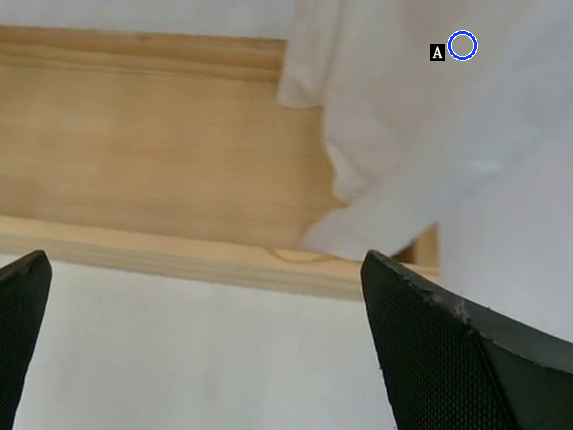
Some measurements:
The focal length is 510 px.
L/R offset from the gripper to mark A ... 0.116 m right
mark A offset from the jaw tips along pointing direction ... 0.116 m
